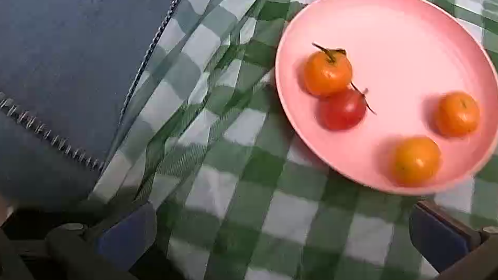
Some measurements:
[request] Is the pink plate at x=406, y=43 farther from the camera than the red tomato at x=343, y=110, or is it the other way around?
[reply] the pink plate
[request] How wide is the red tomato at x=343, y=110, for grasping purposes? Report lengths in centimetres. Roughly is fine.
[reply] approximately 4 centimetres
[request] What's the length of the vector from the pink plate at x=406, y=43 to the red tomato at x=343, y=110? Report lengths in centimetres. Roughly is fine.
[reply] approximately 11 centimetres
